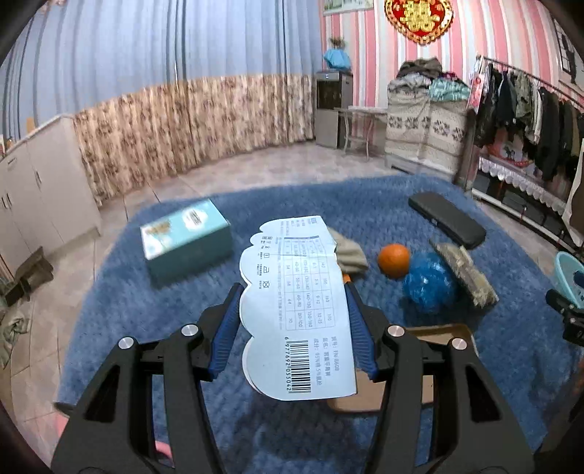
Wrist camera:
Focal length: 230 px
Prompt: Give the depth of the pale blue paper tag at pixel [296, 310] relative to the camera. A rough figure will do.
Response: Roughly 107 millimeters.

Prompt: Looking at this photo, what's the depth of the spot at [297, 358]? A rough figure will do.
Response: It's roughly 92 millimeters from the lens.

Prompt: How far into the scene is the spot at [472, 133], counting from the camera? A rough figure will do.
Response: Its depth is about 1402 millimeters.

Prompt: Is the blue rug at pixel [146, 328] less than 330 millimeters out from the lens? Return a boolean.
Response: true

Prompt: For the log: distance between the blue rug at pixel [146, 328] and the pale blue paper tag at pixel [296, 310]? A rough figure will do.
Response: Around 184 millimeters.

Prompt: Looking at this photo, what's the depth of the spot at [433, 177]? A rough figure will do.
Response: About 472 millimeters.

